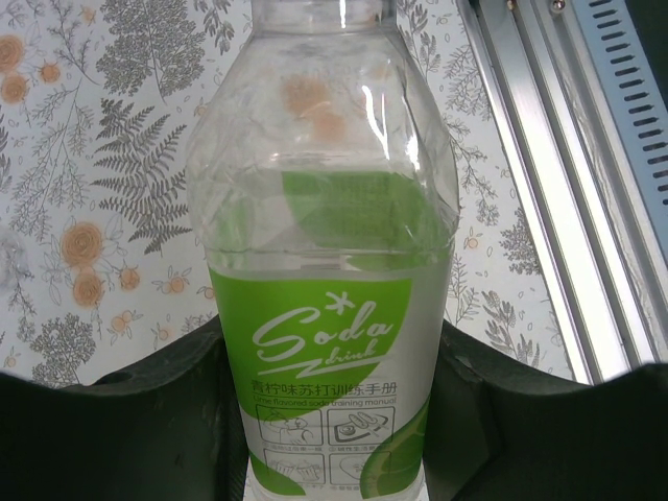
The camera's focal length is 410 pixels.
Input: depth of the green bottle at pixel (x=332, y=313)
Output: The green bottle at pixel (x=332, y=313) has a depth from the camera of 7.8 centimeters.
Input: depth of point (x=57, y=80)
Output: Point (x=57, y=80) has a depth from the camera of 38.8 centimeters.
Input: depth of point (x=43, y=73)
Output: Point (x=43, y=73) has a depth from the camera of 39.1 centimeters.
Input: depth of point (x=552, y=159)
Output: Point (x=552, y=159) has a depth from the camera of 32.7 centimeters.
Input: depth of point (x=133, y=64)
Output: Point (x=133, y=64) has a depth from the camera of 38.1 centimeters.
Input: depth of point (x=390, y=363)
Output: Point (x=390, y=363) has a depth from the camera of 8.5 centimeters.
